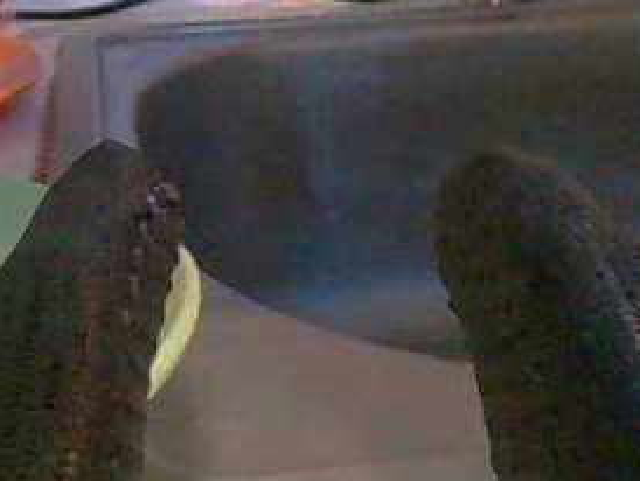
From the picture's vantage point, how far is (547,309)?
78 millimetres

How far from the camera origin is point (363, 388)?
0.174 meters

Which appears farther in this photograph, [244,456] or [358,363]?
[358,363]

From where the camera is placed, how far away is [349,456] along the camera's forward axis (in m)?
0.155

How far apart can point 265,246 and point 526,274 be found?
1.350 feet

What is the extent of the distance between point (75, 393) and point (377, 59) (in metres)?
0.446

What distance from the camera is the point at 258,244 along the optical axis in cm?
48.9

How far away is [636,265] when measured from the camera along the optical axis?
7.8cm

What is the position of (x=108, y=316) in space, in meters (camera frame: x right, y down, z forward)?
(-0.016, 0.006, 0.073)

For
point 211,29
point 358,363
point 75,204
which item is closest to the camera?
point 75,204

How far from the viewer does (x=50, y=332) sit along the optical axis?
6.9 cm

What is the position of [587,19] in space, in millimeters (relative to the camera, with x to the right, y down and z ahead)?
(147, -122, 525)

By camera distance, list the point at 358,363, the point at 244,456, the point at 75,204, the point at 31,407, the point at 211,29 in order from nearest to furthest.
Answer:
the point at 31,407 < the point at 75,204 < the point at 244,456 < the point at 358,363 < the point at 211,29

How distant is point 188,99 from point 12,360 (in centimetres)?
38.4

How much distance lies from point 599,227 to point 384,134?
43.1 centimetres

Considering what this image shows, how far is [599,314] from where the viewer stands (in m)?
0.074

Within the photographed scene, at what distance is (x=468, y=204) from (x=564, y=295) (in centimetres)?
2.1

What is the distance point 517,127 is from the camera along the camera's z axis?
1.734ft

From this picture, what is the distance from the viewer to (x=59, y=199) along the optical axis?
0.287 ft

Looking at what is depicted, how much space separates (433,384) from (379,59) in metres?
0.343

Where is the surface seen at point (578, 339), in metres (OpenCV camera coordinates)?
(0.019, 0.007, 0.074)

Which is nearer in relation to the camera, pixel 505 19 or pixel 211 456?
pixel 211 456

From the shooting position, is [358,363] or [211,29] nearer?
[358,363]
